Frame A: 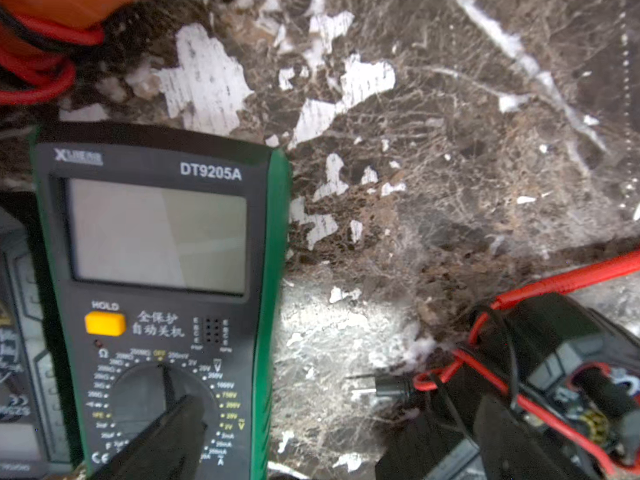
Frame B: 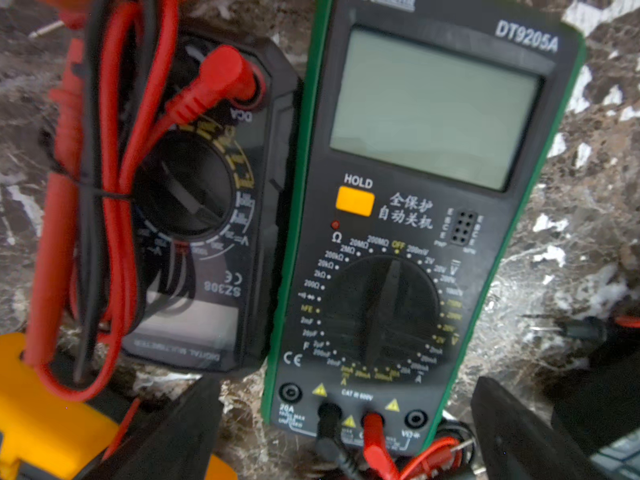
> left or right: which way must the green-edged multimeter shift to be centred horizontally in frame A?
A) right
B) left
A
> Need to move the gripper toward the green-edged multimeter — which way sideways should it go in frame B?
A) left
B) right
B
